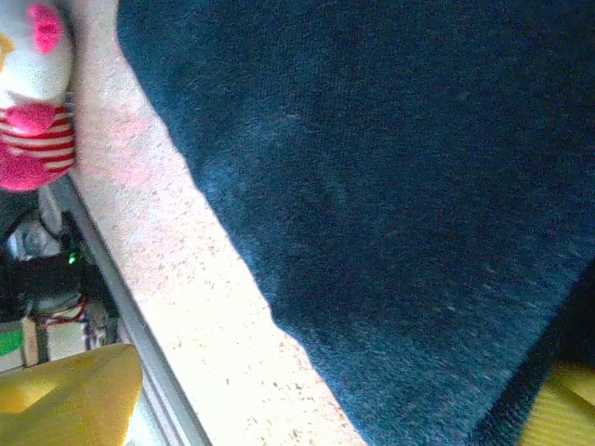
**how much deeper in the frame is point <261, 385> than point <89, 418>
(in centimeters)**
11.0 cm.

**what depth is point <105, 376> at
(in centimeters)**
7.9 cm.

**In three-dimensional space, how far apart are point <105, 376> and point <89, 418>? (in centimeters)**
0.8 cm.

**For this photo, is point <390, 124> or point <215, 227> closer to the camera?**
Point <390, 124>.

